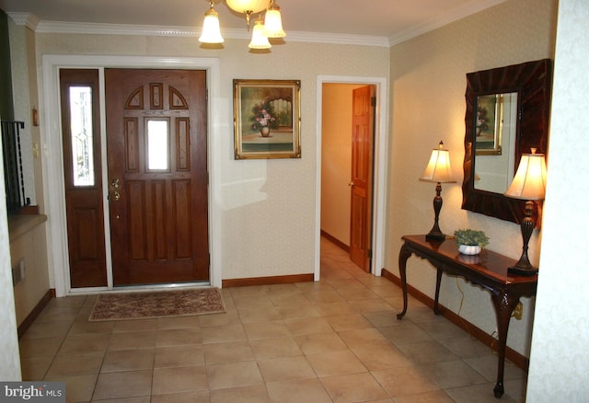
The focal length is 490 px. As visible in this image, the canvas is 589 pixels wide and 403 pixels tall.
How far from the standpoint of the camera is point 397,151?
196 inches

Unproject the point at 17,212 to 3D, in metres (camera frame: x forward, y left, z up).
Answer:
(4.18, 2.35, -0.09)

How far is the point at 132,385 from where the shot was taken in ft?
10.0

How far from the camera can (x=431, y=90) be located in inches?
171

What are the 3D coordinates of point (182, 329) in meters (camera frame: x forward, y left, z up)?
(3.92, 0.89, -1.02)

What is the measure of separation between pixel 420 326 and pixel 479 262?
100 centimetres

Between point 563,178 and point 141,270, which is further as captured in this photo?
point 141,270

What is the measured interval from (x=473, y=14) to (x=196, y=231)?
10.3ft

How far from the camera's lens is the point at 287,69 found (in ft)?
15.8

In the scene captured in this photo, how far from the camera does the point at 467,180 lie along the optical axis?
3775 millimetres

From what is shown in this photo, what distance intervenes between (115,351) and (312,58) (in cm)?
319

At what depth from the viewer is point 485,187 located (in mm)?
3592

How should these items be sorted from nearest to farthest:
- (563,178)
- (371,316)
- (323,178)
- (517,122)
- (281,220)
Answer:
(563,178), (517,122), (371,316), (281,220), (323,178)

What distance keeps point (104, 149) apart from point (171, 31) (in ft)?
4.14

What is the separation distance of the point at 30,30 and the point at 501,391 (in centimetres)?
455

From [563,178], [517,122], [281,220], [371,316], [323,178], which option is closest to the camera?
[563,178]

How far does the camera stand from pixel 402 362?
11.0 ft

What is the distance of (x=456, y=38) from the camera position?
395 cm

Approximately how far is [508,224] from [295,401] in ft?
6.10

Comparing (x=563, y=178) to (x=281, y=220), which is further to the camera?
(x=281, y=220)

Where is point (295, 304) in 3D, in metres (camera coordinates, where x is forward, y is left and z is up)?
(4.50, -0.01, -0.94)

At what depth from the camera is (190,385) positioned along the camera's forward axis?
120 inches

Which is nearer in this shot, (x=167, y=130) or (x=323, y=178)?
(x=167, y=130)
